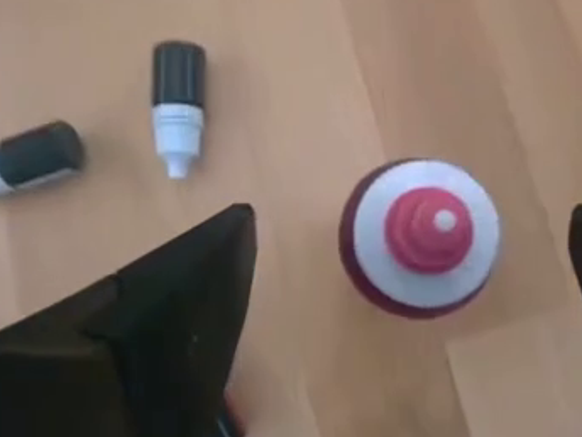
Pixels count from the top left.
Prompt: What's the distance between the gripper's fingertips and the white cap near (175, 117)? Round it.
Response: Around 11 centimeters.

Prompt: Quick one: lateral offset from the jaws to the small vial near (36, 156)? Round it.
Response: 12 centimeters to the left.

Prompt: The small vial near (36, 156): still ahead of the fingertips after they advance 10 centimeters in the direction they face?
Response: No.

